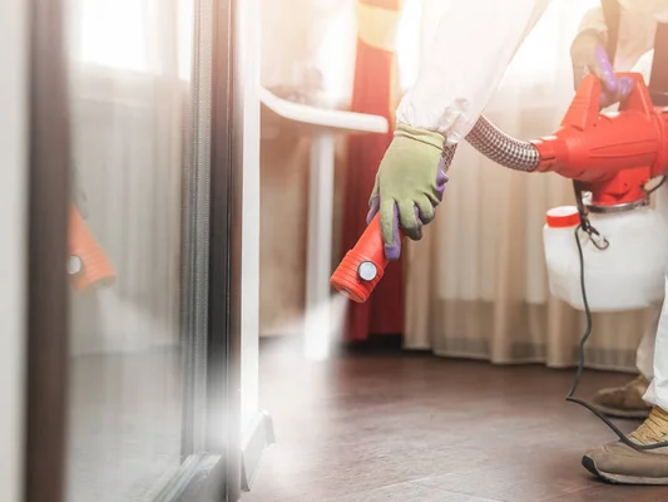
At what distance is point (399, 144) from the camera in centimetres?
97

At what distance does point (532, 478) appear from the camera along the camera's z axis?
40.3 inches

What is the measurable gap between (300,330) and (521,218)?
0.64m

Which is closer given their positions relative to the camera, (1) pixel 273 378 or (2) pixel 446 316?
(1) pixel 273 378

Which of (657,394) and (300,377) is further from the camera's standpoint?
(300,377)

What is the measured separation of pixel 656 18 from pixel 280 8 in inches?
41.1

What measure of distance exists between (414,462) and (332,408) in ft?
1.24

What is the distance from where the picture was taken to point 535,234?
2.00 metres

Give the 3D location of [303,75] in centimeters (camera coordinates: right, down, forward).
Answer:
(-8, -44, 208)

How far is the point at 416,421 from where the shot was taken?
4.42 ft

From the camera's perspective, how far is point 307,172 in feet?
7.10

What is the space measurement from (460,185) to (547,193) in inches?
8.9

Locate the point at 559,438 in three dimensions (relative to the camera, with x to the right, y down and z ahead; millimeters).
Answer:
(339, 282, 1253)

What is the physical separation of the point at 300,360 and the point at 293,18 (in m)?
0.86

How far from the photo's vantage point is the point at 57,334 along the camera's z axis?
0.44 meters

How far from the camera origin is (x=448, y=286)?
83.6 inches

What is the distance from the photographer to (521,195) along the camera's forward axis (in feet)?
6.62

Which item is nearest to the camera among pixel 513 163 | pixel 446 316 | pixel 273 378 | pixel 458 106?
pixel 458 106

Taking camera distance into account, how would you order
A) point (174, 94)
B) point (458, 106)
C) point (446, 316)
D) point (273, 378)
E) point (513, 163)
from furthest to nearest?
point (446, 316) > point (273, 378) > point (513, 163) > point (458, 106) > point (174, 94)

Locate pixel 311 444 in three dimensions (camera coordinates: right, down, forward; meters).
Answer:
(-0.03, 0.27, 1.17)

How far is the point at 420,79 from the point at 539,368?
45.7 inches

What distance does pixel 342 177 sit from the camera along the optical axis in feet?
7.23
